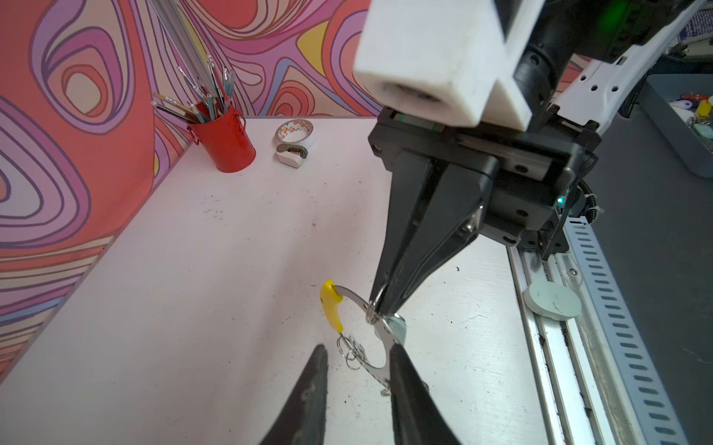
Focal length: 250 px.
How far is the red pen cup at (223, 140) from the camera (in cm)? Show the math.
Physical size ≈ 10.8 cm
Endpoints: (215, 120), (236, 171)
Size in the image = √((236 - 215)² + (171 - 120)²) = 55 px
Distance = focal length · physical size / size in the image = 250 · 10.8 / 55 = 49.1 cm
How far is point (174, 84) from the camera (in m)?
0.624
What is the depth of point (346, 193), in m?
0.491
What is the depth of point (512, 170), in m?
0.123
